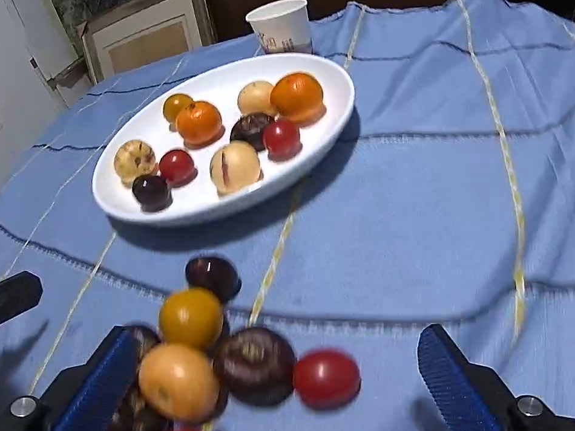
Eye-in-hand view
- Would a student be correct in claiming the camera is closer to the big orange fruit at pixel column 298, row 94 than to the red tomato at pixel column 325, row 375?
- No
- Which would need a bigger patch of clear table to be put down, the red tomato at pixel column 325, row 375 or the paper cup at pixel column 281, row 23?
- The paper cup
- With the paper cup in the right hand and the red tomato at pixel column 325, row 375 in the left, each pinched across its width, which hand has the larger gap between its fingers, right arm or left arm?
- Right arm
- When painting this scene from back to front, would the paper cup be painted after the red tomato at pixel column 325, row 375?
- No
